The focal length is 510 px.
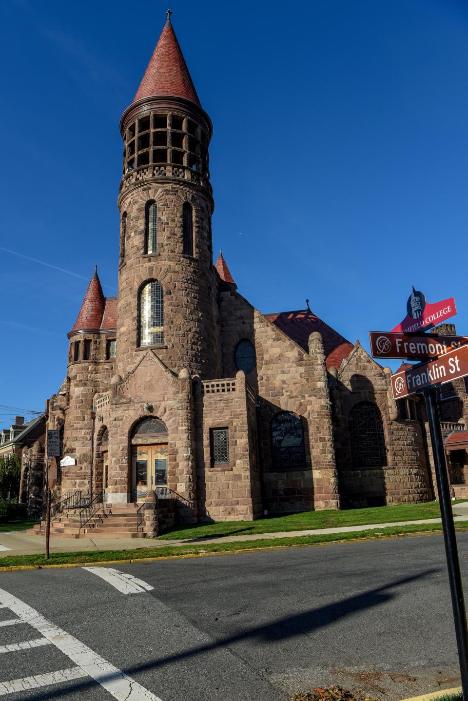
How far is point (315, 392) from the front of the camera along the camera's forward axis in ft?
91.9

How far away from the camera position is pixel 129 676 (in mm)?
5180

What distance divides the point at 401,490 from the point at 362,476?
7.62 feet

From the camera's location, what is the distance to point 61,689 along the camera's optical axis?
491cm

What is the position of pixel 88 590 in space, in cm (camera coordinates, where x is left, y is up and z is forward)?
(268, -443, 939)

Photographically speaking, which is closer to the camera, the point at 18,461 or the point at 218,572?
the point at 218,572

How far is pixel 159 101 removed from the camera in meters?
31.3

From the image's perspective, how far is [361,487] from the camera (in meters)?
28.3

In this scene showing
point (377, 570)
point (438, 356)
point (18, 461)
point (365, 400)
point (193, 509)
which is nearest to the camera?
point (438, 356)

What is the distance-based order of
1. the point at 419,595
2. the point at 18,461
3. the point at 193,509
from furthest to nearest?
the point at 18,461
the point at 193,509
the point at 419,595

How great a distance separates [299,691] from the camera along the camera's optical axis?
4.81 meters

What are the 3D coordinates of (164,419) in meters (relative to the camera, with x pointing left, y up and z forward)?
(3.38, -3.36, 24.73)

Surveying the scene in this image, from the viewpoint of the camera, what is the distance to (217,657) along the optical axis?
222 inches

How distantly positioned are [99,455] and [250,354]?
1075cm

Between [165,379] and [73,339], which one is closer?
[165,379]

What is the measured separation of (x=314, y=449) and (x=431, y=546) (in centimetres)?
1411

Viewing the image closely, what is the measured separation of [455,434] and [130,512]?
22.9m

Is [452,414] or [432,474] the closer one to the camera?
[432,474]

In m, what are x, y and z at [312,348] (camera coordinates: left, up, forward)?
(-4.47, 0.10, 28.80)

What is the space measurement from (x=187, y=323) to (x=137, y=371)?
4.08m

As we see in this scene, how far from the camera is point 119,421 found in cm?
2520

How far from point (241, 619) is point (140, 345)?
22.0 metres

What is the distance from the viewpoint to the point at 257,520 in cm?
2280
